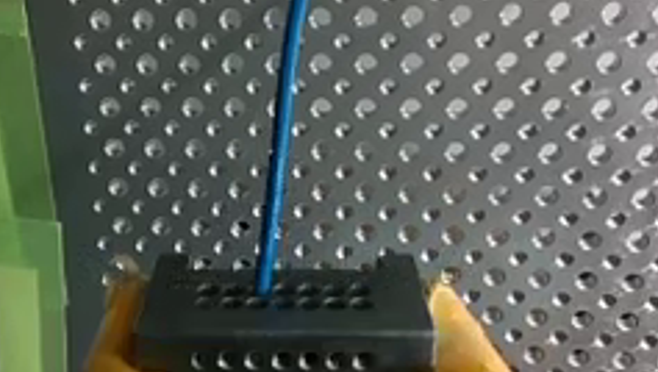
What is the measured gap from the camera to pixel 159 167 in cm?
39.3

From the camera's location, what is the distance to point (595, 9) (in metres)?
0.354

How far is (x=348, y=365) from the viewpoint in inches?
4.48

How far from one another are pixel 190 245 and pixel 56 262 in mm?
71

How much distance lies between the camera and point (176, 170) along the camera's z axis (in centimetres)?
39.5

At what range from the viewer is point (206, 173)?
1.285 ft

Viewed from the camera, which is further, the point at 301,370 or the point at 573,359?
the point at 573,359

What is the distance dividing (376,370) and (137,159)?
0.297 m

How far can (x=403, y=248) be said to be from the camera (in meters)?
0.395

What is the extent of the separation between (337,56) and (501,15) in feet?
0.231

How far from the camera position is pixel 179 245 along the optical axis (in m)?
0.407

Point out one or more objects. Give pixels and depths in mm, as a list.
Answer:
- black block connector (284,306): 119 mm

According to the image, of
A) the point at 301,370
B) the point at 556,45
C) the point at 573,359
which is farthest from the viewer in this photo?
the point at 573,359

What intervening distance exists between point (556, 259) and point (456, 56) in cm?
10.5

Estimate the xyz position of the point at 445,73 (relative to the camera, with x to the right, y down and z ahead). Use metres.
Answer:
(0.050, -0.049, 0.367)

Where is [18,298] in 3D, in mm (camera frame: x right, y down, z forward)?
(-161, 58, 423)

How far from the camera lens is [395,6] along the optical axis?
36.0cm
